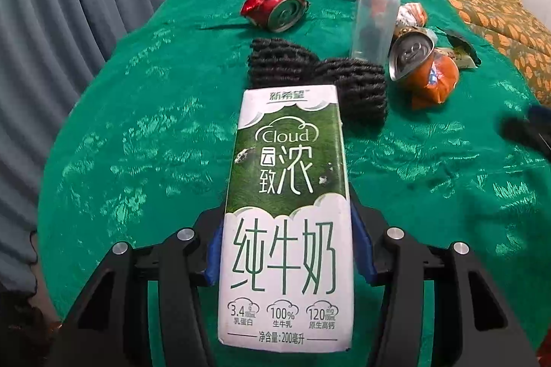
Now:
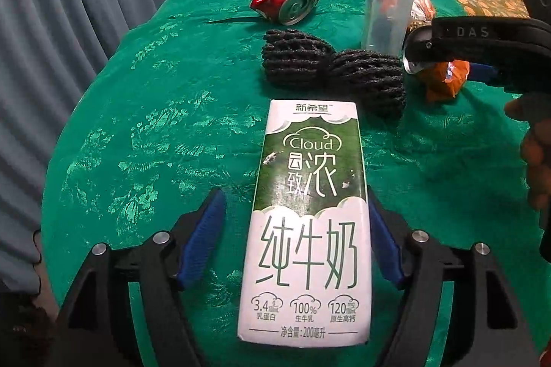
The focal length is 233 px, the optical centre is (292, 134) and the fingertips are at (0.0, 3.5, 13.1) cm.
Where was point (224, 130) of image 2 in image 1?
[210, 137]
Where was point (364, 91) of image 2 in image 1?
[346, 100]
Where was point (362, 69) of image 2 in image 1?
[343, 78]
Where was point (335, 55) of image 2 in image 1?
[318, 63]
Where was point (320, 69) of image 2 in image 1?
[302, 77]
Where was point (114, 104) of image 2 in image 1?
[108, 108]
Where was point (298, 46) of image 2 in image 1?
[282, 54]
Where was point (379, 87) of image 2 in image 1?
[361, 95]
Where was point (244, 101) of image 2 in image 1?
[230, 108]
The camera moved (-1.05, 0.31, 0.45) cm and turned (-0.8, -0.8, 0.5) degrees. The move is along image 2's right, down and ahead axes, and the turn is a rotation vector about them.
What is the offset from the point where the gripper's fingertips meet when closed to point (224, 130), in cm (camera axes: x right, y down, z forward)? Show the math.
Same point in image 1: (210, 137)
Lens distortion: too large to triangulate
Depth by eye ~ 17.0 cm
Right of the camera = (x - centre x) * depth / focal length = (224 - 292) * 17.0 / 233 = -5.0 cm
Down from the camera = (y - centre y) * depth / focal length = (130 - 134) * 17.0 / 233 = -0.3 cm
Offset = (right, down, depth) - fingertips = (-5.0, -0.3, 17.0) - (0.0, 3.5, 13.1) = (-5.0, -3.8, 3.9) cm
Would closing now pinch that exact spot? no
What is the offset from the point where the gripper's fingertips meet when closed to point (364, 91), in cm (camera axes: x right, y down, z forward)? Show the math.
Same point in image 1: (346, 100)
Lens distortion: too large to triangulate
Depth by eye ~ 15.3 cm
Right of the camera ~ 5.0 cm
Down from the camera ~ -2.9 cm
Offset = (right, down, depth) - fingertips = (5.0, -2.9, 15.3) - (0.0, 3.5, 13.1) = (5.0, -6.4, 2.2) cm
Would closing now pinch that exact spot? no
